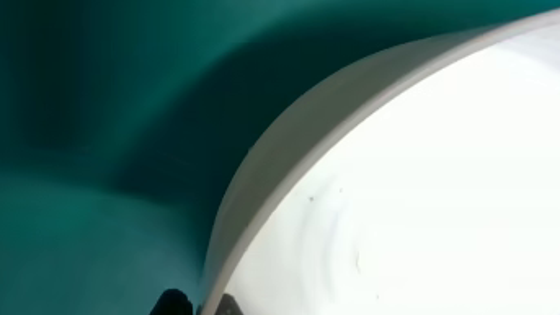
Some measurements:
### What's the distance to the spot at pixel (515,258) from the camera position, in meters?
I'd say 0.138 m.

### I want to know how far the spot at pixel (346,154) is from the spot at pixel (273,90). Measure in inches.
I'd say 0.8 in.

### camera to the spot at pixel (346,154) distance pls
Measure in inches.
Roughly 4.6 in from the viewpoint.

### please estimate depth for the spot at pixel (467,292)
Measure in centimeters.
It's roughly 14.0 cm from the lens.

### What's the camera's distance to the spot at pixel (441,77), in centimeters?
The camera is 11.4 cm from the spot at pixel (441,77).

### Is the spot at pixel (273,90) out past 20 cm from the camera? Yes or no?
no

